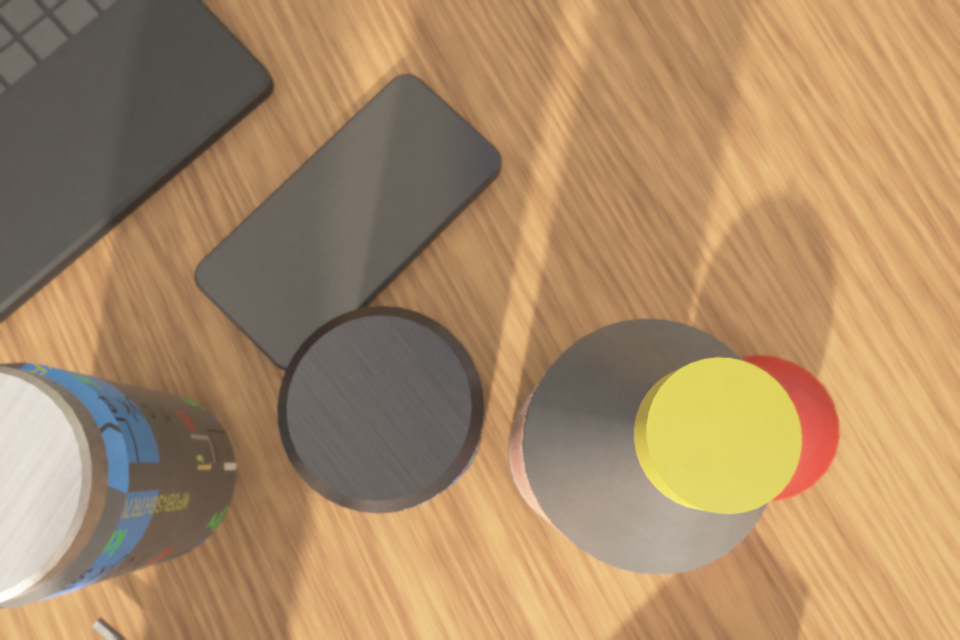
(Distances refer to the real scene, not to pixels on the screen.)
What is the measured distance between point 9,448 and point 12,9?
266 mm

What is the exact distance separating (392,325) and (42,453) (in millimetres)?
108

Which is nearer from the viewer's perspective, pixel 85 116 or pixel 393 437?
pixel 393 437

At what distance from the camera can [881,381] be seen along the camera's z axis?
37.8 cm

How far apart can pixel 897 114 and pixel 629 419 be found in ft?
0.999

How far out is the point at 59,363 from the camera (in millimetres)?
380

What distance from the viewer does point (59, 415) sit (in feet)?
0.778

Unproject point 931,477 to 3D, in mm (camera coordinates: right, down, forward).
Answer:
(206, 72, 371)

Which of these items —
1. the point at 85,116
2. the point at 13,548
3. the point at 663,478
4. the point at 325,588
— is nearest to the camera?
the point at 663,478

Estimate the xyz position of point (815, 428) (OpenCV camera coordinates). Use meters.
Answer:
(0.132, 0.043, 0.320)

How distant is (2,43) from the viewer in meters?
0.394

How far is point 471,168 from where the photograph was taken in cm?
38.8

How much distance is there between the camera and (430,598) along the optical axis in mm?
362

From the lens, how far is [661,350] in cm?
20.2

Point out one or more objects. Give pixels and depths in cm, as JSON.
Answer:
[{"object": "phone", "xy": [349, 218], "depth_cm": 38.4}, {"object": "bottle", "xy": [681, 441], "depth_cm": 15.7}]

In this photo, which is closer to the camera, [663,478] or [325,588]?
[663,478]

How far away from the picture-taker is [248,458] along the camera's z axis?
0.373m

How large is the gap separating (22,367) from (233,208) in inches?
6.07
